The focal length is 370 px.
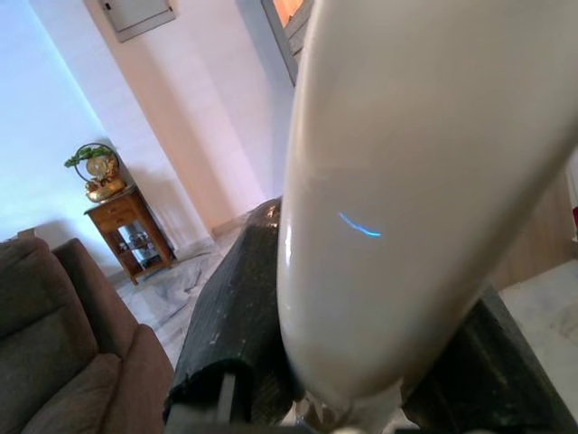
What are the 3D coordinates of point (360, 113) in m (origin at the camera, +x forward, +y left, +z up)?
(0.057, -0.011, 0.016)

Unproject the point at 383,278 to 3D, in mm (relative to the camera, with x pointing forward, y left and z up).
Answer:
(63, -16, -11)

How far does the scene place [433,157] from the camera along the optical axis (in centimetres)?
5.5

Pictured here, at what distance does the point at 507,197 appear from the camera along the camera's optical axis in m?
0.058

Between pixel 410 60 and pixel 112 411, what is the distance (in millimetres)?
1091

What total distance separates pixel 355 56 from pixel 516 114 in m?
0.025

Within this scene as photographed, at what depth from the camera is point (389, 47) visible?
52mm

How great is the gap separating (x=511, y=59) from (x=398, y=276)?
0.036 meters

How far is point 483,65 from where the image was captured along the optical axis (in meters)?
0.051

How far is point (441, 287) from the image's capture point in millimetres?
63

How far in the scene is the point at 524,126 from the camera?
53 millimetres

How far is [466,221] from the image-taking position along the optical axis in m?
0.058

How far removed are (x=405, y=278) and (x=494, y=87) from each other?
0.032m

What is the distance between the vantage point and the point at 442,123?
0.175 ft

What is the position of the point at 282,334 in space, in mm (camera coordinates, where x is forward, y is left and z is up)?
(64, 1, -21)

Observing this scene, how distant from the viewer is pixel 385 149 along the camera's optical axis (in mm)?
56

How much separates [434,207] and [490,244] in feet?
0.043
